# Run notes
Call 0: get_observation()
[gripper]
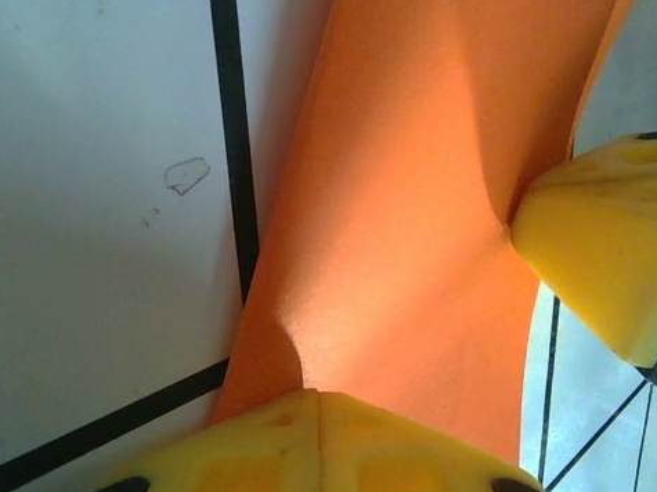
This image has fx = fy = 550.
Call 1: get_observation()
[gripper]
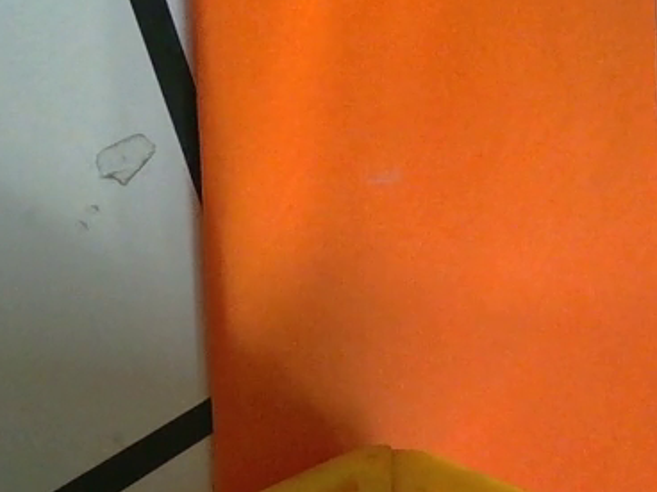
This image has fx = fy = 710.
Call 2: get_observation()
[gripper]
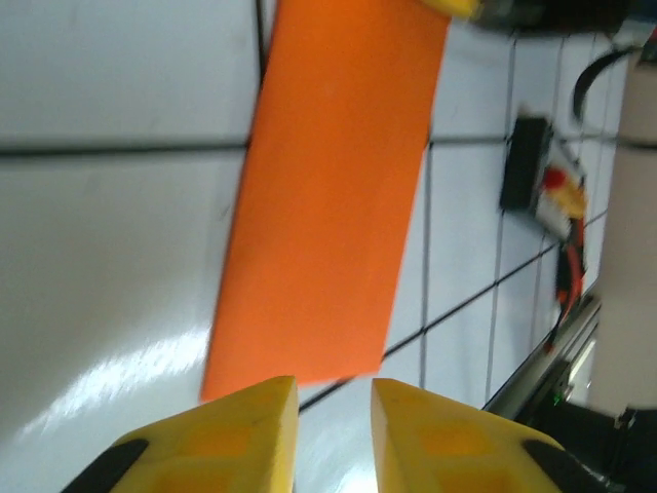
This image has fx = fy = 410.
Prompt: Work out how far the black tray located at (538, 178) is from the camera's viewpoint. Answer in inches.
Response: 10.6 inches.

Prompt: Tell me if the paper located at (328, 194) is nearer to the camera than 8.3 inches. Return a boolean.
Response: True

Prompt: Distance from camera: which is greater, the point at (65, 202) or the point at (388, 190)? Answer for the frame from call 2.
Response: The point at (388, 190).

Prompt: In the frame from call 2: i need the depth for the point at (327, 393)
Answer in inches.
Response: 6.7 inches.

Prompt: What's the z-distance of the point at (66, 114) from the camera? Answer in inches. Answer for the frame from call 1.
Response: 2.8 inches.

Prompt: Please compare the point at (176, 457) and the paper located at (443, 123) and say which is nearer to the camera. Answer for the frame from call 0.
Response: The point at (176, 457).

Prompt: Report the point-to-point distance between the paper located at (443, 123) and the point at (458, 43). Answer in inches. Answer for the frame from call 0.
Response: 0.5 inches.

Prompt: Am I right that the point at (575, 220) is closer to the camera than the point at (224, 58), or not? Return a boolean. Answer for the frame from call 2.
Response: False

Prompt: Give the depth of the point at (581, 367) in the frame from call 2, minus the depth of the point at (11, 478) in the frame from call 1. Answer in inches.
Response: 21.0 inches.

